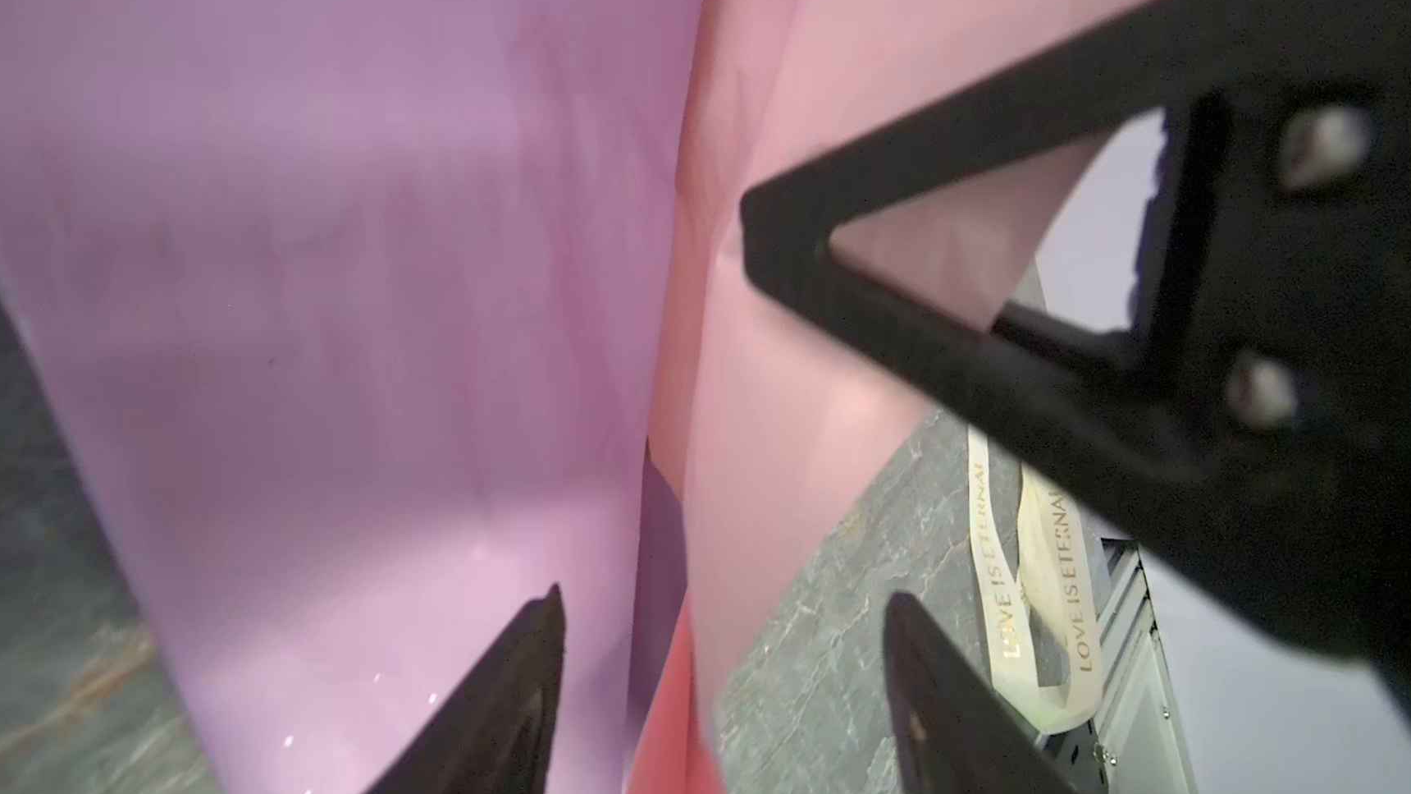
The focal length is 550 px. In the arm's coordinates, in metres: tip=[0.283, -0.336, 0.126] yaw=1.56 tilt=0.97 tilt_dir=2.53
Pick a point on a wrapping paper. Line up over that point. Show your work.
Wrapping paper: at (303, 71)
Going straight down, the gripper lands at: (521, 580)
Gap right in the image: about -0.069 m
Gap up in the image: about 0.115 m
Image right, in the arm's axes = (cos(yaw), sin(yaw)) = (cos(1.56), sin(1.56)) = (0.011, 1.000)
Image up, in the arm's axes = (-sin(yaw), cos(yaw)) = (-1.000, 0.011)
Move = gap right * image right + gap up * image up = -0.069 * (0.011, 1.000) + 0.115 * (-1.000, 0.011) = (-0.116, -0.068) m
New position = tip + move = (0.283, -0.336) + (-0.116, -0.068) = (0.167, -0.404) m
Length of the move = sqrt((-0.116)^2 + (-0.068)^2) = 0.134 m
Already lined up (within 0.02 m)? 0.134 >= 0.02, so no
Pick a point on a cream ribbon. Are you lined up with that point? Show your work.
Cream ribbon: at (1047, 585)
Going straight down, the gripper lands at: (521, 580)
Gap right in the image: about 0.382 m
Gap up in the image: about -0.039 m
Image right, in the arm's axes = (cos(yaw), sin(yaw)) = (cos(1.56), sin(1.56)) = (0.011, 1.000)
Image up, in the arm's axes = (-sin(yaw), cos(yaw)) = (-1.000, 0.011)
Move = gap right * image right + gap up * image up = 0.382 * (0.011, 1.000) + (-0.039) * (-1.000, 0.011) = (0.043, 0.382) m
New position = tip + move = (0.283, -0.336) + (0.043, 0.382) = (0.326, 0.046) m
Length of the move = sqrt(0.043^2 + 0.382^2) = 0.384 m
Lined up (within 0.02 m)? 0.384 >= 0.02, so no
